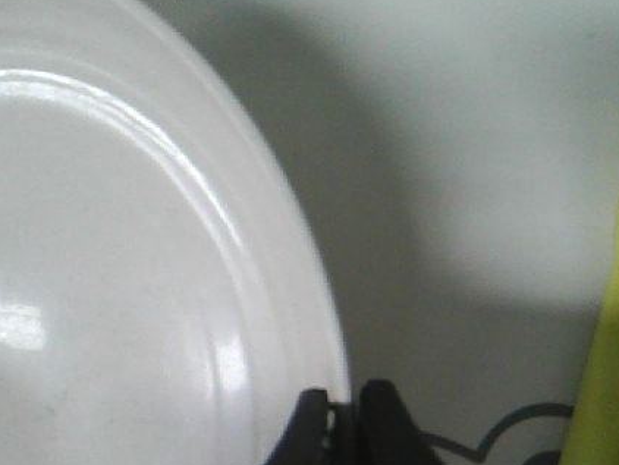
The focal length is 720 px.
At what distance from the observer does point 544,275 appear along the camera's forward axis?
157 mm

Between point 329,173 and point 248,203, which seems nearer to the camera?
point 248,203

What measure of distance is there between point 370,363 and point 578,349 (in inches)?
1.82

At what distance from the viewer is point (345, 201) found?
177 mm

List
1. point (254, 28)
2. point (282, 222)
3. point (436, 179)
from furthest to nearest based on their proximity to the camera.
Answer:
point (254, 28), point (436, 179), point (282, 222)

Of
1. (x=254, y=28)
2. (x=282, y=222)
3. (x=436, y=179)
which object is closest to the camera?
(x=282, y=222)

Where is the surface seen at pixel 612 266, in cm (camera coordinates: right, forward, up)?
(6.4, 15.0, -0.7)

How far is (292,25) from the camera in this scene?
0.193 metres

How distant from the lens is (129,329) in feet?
0.527

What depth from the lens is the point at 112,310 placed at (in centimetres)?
16.2

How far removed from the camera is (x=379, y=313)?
169mm

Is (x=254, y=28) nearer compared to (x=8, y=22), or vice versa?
(x=8, y=22)

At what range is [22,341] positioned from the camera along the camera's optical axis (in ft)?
0.554

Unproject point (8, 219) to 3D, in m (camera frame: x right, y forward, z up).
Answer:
(-0.069, 0.170, 0.003)

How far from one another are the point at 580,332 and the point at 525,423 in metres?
0.023

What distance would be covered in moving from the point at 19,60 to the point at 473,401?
125 millimetres

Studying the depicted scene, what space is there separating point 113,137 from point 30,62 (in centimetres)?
2.5

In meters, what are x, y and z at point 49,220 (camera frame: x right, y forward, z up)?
(-0.058, 0.166, 0.003)

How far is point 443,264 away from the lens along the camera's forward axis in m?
0.165

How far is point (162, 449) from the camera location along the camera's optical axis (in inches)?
6.21

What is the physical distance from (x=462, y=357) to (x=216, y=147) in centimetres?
7.1
